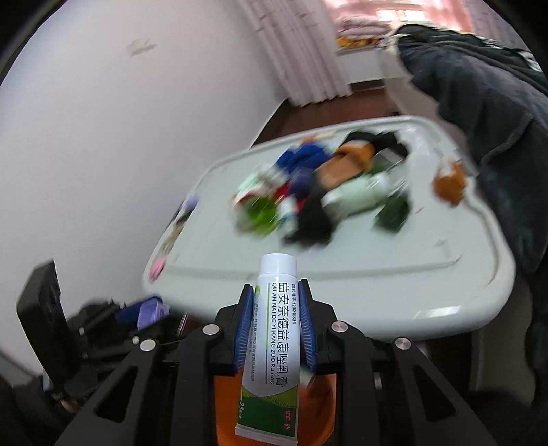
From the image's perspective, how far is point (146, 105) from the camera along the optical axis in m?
0.609

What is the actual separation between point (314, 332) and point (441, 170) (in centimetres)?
27.2

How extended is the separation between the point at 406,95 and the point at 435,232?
0.851 m

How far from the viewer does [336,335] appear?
71mm

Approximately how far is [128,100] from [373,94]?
6.046 feet

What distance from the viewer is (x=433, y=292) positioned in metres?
0.168

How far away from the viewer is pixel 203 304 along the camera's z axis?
29.3cm

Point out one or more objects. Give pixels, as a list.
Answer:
- orange bin (319, 405)

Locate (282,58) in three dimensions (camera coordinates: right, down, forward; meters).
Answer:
(0.056, -1.593, 1.371)

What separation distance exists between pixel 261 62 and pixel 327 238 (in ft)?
6.646

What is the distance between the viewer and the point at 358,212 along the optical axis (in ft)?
0.909

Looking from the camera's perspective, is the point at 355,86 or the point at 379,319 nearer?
the point at 379,319

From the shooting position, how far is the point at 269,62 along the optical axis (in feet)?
4.769

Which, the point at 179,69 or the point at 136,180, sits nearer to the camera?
the point at 136,180

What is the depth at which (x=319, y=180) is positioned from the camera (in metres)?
0.275

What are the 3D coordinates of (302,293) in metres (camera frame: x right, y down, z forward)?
(0.014, 0.028, 0.103)

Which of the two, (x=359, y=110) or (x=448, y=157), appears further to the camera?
(x=359, y=110)

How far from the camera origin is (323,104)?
5.299 ft
